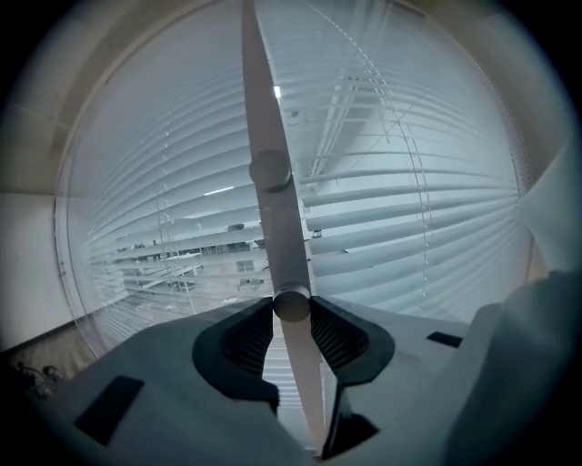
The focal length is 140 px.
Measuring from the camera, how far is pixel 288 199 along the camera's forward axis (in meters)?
0.099

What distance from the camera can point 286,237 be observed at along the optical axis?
0.101 meters

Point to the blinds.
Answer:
(417,210)

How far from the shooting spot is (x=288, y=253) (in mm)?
101

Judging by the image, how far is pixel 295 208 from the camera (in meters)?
0.100

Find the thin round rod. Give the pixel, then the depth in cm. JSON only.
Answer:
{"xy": [280, 238], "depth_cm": 10.1}

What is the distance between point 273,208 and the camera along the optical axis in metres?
0.100

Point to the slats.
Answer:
(181, 245)

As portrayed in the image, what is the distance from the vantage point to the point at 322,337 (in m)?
0.081
